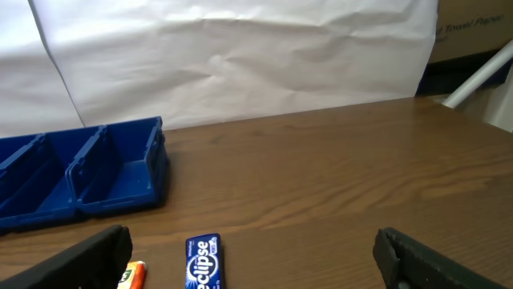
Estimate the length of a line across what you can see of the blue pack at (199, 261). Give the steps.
Physical size: about 3.6 cm
Edge pixels: (186, 261), (221, 261)
Size in the image = 221 - 186 = 35 px
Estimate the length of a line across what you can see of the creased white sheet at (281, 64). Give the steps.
Physical size: about 80.2 cm
Edge pixels: (58, 64), (425, 64)
Size in the image = 425 - 58 = 367 px
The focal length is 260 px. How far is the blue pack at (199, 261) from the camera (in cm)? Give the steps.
Distance from the camera = focal length * physical size / size in the image = 260 * 3.6 / 35 = 26.7 cm
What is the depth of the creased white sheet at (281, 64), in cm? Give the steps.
Distance from the camera = focal length * physical size / size in the image = 260 * 80.2 / 367 = 56.8 cm
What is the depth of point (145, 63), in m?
0.521
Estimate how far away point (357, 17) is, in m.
0.551
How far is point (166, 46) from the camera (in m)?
0.511
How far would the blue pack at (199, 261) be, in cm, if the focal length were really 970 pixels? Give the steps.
Distance from the camera = focal length * physical size / size in the image = 970 * 3.6 / 35 = 99.8 cm
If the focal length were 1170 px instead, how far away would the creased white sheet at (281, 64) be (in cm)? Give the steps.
Distance from the camera = focal length * physical size / size in the image = 1170 * 80.2 / 367 = 255.7 cm
